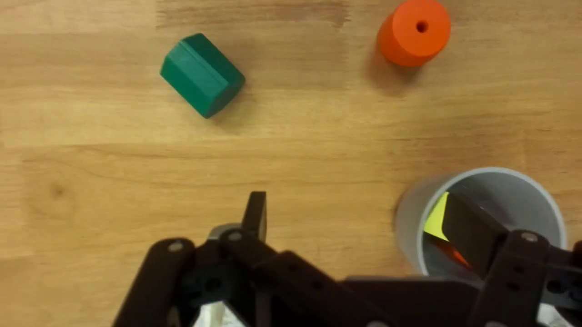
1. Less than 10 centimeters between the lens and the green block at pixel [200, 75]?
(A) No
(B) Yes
(A)
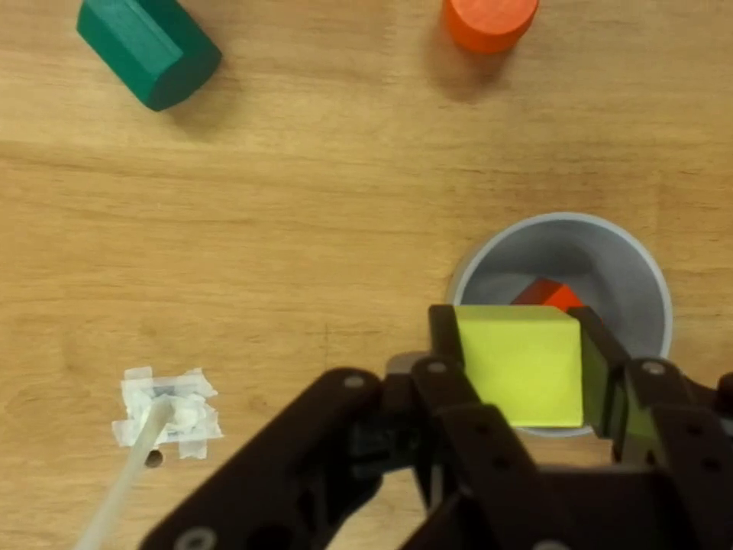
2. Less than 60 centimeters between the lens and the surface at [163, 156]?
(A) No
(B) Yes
(B)
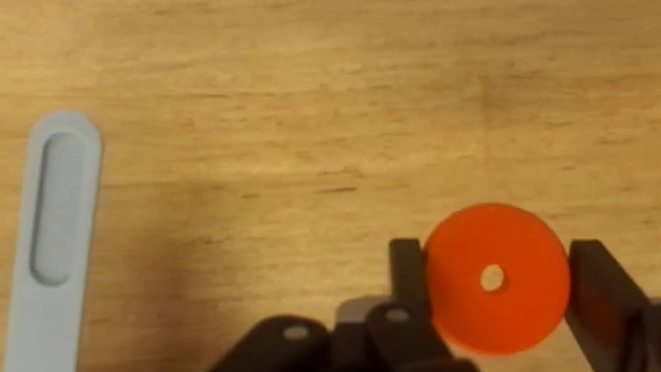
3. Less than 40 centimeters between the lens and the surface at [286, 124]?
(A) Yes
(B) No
(A)
